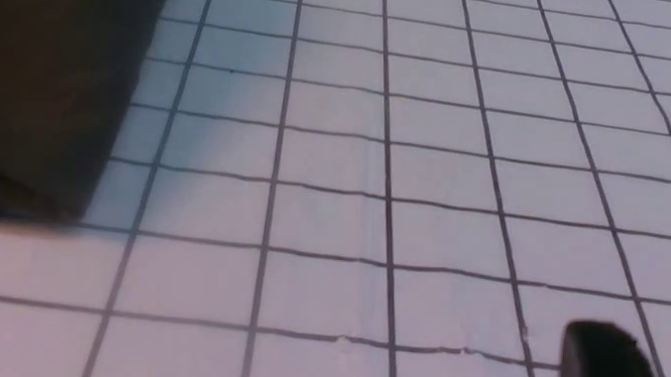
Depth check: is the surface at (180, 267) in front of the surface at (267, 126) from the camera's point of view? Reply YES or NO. YES
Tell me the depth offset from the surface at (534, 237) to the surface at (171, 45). 76 millimeters
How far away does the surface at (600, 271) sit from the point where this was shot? 354 millimeters
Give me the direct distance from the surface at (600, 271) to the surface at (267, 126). 155 millimeters
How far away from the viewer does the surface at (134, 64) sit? 385 millimeters
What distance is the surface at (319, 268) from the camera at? 335 millimeters
